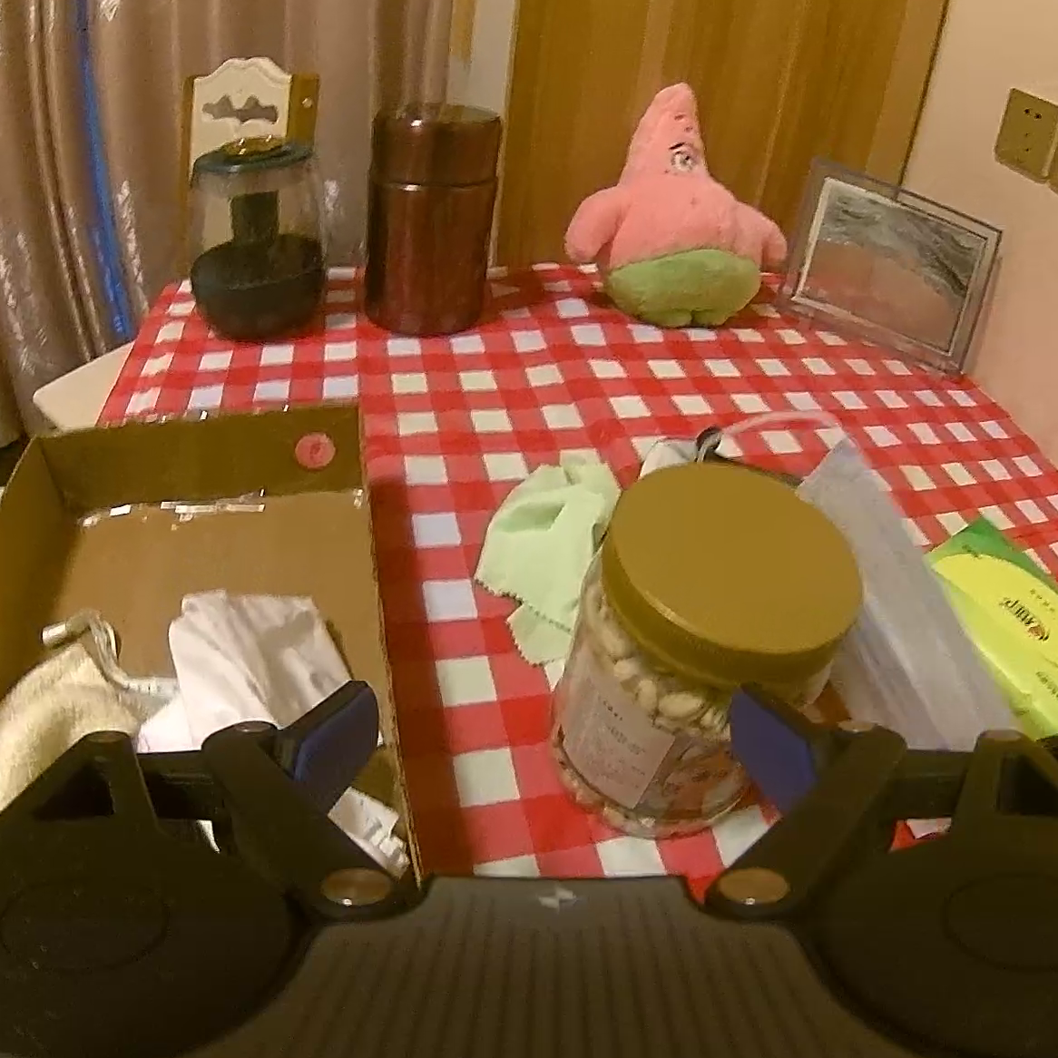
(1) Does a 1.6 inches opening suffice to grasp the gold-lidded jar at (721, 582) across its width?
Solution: No.
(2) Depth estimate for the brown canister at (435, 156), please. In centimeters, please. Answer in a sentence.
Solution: The camera sees the brown canister at (435, 156) at a depth of 47.9 centimeters.
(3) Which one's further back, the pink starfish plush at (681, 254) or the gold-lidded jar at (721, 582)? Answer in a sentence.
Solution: Between the pink starfish plush at (681, 254) and the gold-lidded jar at (721, 582), the object deeper in the scene is the pink starfish plush.
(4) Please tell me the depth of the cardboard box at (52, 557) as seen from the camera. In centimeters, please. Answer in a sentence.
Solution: The cardboard box at (52, 557) lies at roughly 32.9 centimeters from the camera.
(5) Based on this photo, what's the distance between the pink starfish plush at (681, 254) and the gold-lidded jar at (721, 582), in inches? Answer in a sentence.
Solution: The segment joining the pink starfish plush at (681, 254) and the gold-lidded jar at (721, 582) has a length of 17.7 inches.
